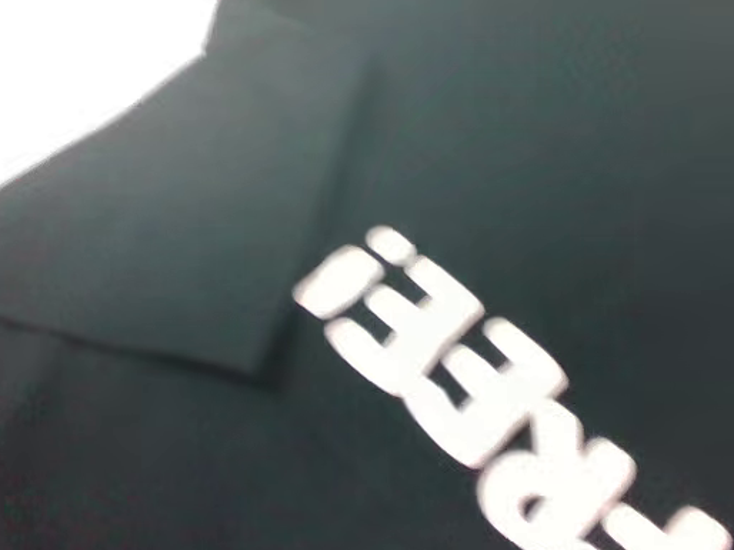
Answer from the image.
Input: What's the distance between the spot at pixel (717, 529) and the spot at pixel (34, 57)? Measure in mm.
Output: 397 mm
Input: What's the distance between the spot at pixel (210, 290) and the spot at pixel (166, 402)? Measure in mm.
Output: 51 mm
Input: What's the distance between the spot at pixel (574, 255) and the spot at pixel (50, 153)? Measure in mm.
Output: 256 mm
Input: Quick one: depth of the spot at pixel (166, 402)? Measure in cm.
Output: 34.6 cm
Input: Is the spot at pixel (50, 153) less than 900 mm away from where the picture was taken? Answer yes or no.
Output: Yes
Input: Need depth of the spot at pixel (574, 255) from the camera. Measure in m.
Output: 0.355 m
